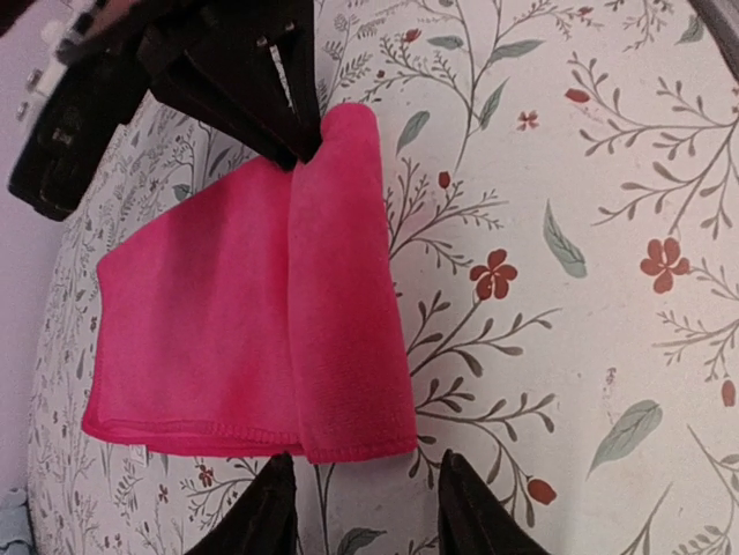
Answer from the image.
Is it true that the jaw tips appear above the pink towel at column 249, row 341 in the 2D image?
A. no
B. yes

A

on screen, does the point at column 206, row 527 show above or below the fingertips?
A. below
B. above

A

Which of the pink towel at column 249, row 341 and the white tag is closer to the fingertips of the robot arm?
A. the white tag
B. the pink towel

B

